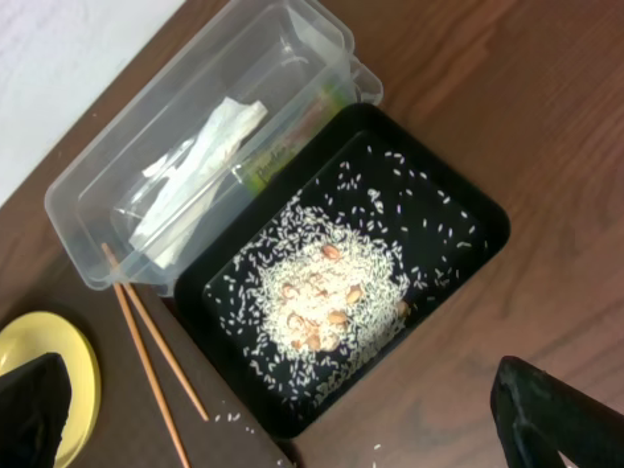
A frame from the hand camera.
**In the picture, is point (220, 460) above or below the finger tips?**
below

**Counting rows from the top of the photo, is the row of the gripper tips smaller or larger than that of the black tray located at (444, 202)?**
larger

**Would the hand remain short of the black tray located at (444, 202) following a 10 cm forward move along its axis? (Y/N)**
Y

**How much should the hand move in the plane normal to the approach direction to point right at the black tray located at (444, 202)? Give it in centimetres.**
15.1 right, then 6.2 down

